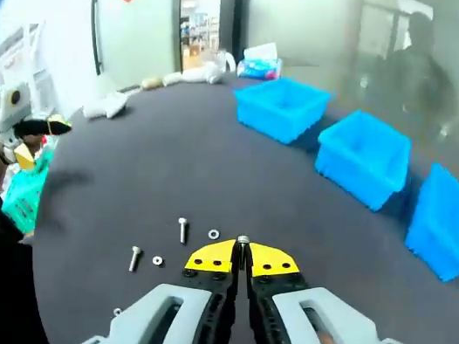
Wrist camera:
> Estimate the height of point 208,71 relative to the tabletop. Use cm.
3.4 cm
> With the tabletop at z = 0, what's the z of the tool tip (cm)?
3.9 cm
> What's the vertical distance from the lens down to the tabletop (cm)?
16.2 cm
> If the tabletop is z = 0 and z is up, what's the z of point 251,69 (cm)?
2.8 cm
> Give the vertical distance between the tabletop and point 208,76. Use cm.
2.1 cm
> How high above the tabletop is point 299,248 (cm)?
0.0 cm
